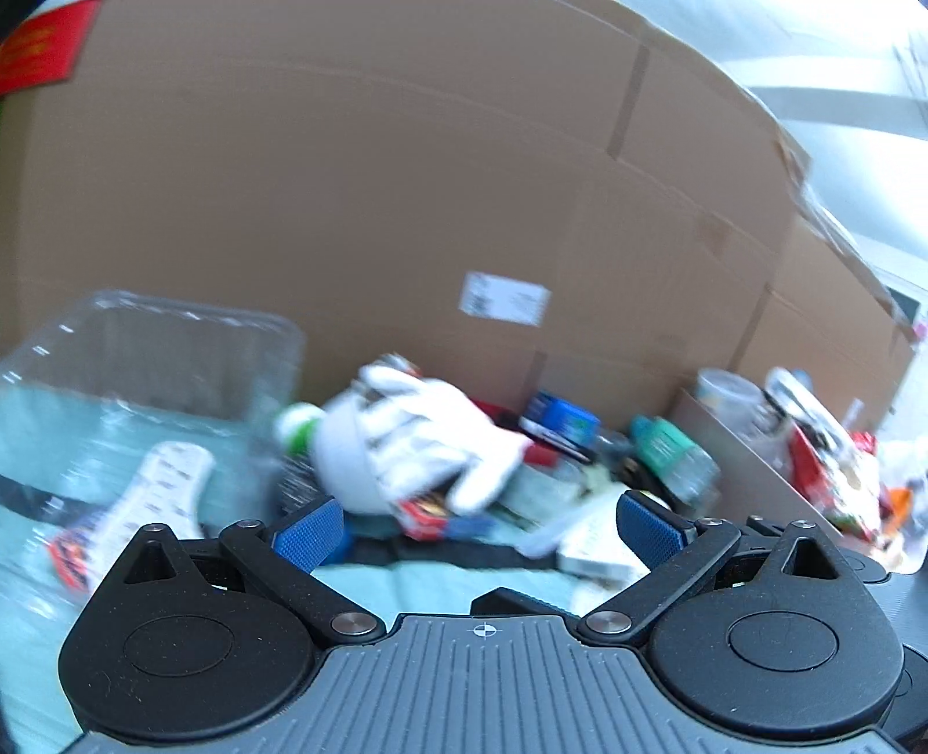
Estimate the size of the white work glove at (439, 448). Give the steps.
Actual span ≈ 13.2 cm
Edge pixels: (359, 426), (514, 470)
Span in the image = √((514 − 359)² + (470 − 426)²) = 161 px
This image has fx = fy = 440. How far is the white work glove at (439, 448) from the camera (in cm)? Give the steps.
Depth = focal length × actual span / span in the image = 440 × 13.2 / 161 = 36.1 cm
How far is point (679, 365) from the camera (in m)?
0.537
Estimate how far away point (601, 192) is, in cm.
38.8
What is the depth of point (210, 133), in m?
0.265
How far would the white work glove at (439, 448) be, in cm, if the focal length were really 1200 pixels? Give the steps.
Depth = focal length × actual span / span in the image = 1200 × 13.2 / 161 = 98.4 cm
